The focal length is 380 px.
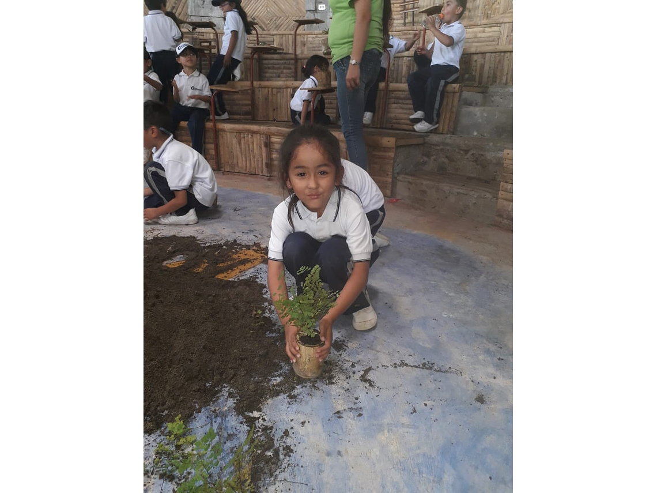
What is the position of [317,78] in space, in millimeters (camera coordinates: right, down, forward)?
(-32, -505, 1142)

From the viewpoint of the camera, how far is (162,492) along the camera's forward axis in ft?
2.01

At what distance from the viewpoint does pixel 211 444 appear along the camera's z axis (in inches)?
27.2

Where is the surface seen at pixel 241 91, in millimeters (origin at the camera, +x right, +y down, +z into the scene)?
(-295, -527, 1289)

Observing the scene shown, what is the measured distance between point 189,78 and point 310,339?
1418 mm

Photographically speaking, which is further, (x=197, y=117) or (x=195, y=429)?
(x=197, y=117)

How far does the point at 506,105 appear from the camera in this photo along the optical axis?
6.72 feet

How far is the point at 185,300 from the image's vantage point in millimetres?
1183

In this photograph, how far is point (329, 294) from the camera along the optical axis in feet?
2.89

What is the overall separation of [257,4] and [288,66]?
31 centimetres

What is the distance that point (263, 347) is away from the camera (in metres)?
0.95

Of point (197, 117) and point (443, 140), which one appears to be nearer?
point (197, 117)

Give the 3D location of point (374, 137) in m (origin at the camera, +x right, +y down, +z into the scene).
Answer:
(0.20, -0.47, 1.62)

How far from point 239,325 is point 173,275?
440mm

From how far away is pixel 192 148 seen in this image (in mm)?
1606

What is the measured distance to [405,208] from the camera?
69.2 inches

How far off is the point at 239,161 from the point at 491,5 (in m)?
1.24

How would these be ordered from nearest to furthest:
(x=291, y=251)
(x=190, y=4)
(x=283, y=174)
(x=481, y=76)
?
(x=283, y=174) < (x=291, y=251) < (x=481, y=76) < (x=190, y=4)

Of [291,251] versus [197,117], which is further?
[197,117]

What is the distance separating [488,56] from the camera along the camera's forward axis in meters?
2.04

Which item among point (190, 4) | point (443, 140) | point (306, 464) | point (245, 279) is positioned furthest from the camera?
point (190, 4)

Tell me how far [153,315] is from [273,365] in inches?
17.2

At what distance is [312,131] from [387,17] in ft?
1.65
